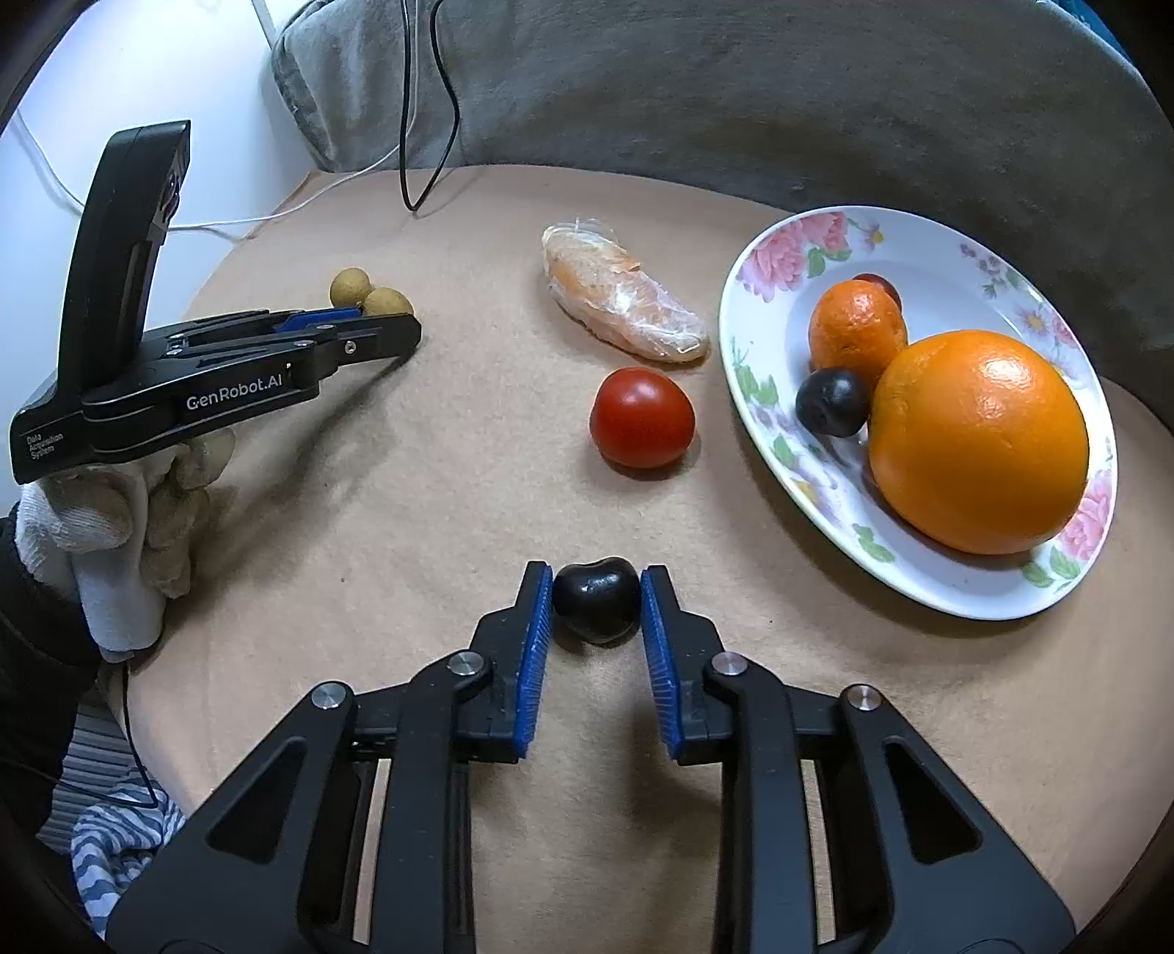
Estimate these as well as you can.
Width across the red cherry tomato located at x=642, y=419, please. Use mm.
Something like 31mm.

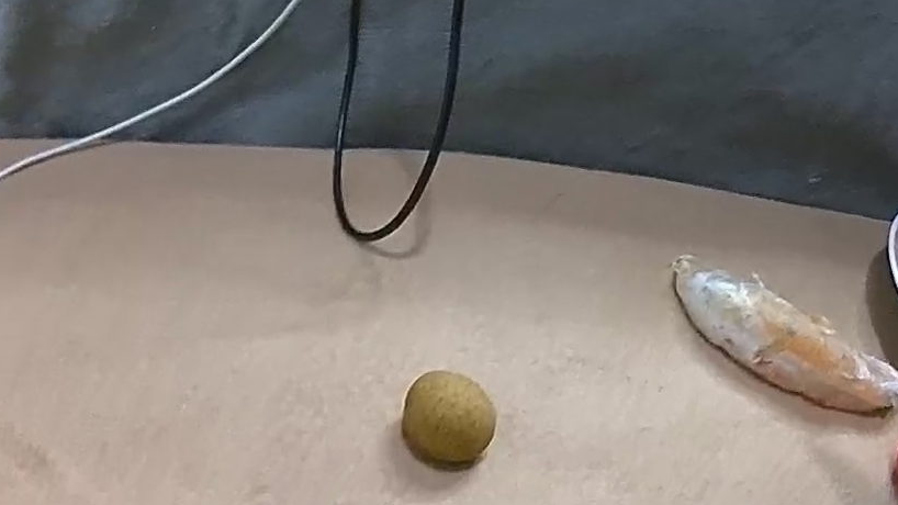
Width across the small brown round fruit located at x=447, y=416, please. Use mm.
Something like 26mm.

